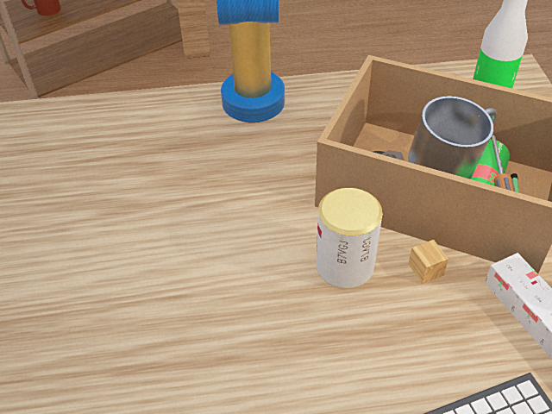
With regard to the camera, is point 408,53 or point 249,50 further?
point 408,53

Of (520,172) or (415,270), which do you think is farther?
(520,172)

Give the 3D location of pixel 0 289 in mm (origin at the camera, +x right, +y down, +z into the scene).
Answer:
(-345, 103, 836)

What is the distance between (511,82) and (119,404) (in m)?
0.700

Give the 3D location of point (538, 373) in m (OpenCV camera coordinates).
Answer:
(0.294, 0.187, 0.746)

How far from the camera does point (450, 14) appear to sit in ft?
7.876

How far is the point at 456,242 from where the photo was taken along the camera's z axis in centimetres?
85.5

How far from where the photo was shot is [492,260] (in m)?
0.851

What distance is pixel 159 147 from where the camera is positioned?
39.71 inches

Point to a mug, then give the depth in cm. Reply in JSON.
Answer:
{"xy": [454, 128], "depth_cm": 89.8}

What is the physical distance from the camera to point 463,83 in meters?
0.912

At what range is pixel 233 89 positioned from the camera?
1044 mm

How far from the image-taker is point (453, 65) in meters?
1.134

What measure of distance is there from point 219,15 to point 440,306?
0.483m

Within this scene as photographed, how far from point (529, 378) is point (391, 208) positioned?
0.261 metres

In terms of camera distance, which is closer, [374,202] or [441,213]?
[374,202]

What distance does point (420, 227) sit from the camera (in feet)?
2.831

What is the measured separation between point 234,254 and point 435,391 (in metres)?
0.301
